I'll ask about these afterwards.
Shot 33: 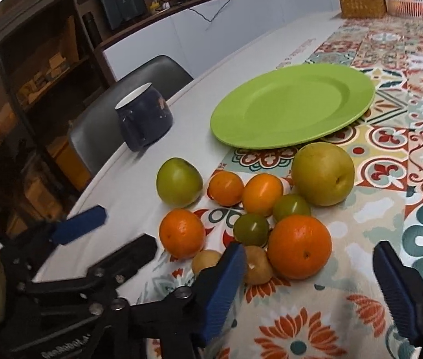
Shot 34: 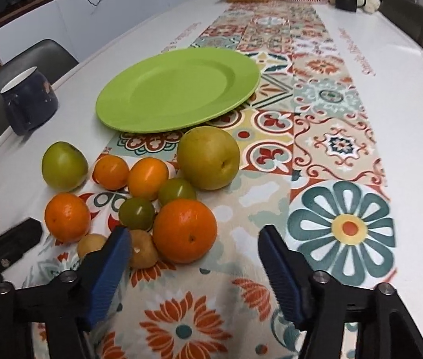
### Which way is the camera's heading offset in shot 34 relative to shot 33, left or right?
right

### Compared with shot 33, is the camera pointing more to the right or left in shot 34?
right

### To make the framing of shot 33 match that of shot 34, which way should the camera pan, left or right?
right

